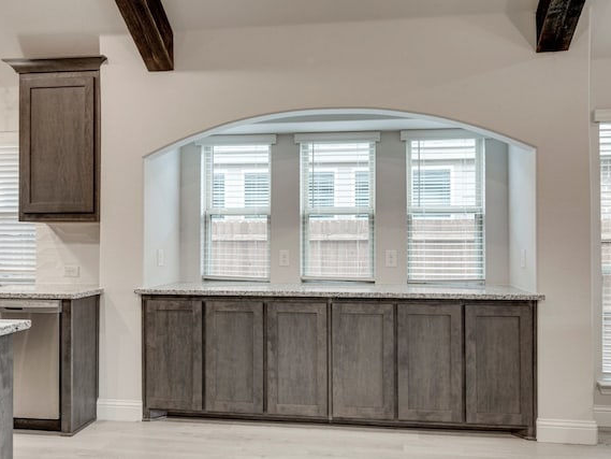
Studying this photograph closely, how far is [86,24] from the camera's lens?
352cm

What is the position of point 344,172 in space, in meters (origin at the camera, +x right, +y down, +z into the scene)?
(0.32, -0.48, 4.18)

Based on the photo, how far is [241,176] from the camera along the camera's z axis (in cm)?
430

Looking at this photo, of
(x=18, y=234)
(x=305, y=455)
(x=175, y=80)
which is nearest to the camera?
(x=305, y=455)

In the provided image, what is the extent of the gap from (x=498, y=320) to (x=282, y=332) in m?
1.43

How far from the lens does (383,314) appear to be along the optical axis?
334cm

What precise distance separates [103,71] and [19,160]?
2.93 ft

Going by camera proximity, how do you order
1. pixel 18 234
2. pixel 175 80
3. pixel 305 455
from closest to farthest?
1. pixel 305 455
2. pixel 175 80
3. pixel 18 234

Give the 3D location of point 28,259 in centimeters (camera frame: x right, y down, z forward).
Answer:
(-235, 25, 422)

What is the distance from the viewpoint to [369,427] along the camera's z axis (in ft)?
11.2

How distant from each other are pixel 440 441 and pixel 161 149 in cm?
276

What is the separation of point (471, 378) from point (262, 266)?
1887 mm

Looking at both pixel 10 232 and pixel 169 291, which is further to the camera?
pixel 10 232

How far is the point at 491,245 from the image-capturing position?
393 centimetres

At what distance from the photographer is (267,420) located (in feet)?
11.5

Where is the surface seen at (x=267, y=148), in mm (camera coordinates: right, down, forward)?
(-321, -688, 4250)

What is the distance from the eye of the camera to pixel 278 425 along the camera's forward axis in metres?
3.46

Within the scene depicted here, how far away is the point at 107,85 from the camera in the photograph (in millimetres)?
3620

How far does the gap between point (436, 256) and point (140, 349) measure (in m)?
2.39

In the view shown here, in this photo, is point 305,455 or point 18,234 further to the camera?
point 18,234

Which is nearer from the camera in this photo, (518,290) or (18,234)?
(518,290)

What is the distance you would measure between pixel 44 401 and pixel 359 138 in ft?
9.79

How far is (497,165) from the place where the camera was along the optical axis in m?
3.92
